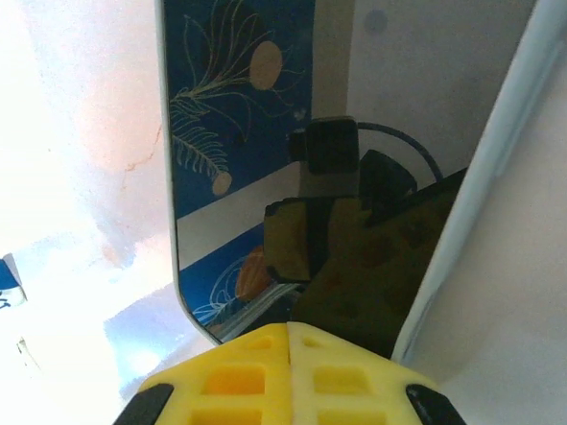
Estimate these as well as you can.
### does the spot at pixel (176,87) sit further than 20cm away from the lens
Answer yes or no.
no

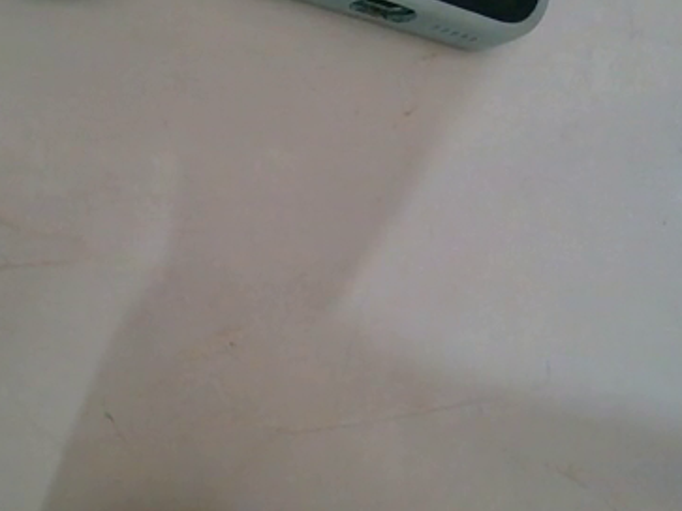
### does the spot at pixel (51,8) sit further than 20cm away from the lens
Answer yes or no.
no

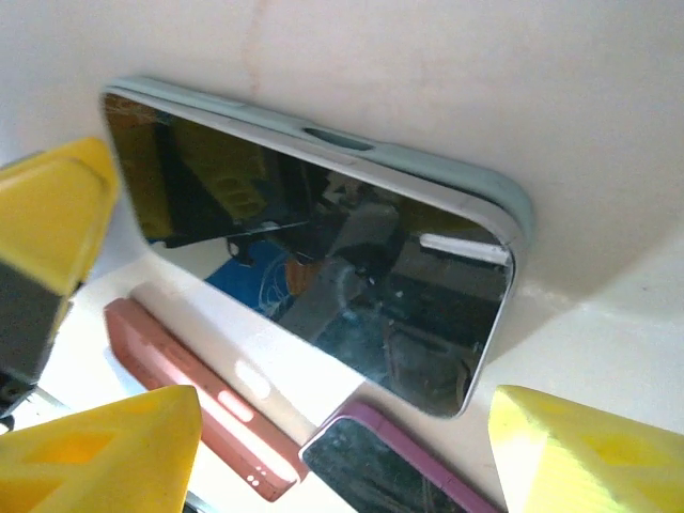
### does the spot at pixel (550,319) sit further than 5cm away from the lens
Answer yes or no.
yes

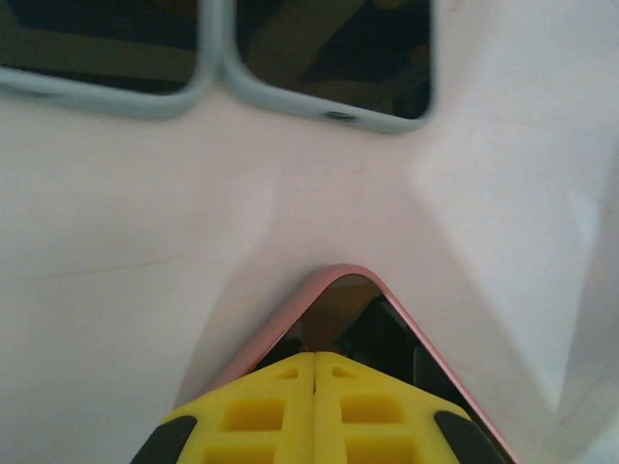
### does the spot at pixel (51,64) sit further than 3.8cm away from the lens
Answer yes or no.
yes

